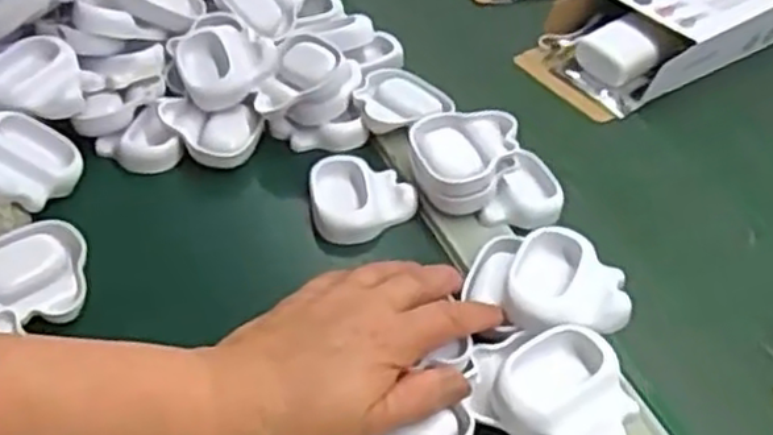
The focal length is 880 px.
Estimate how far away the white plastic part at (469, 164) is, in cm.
53.3
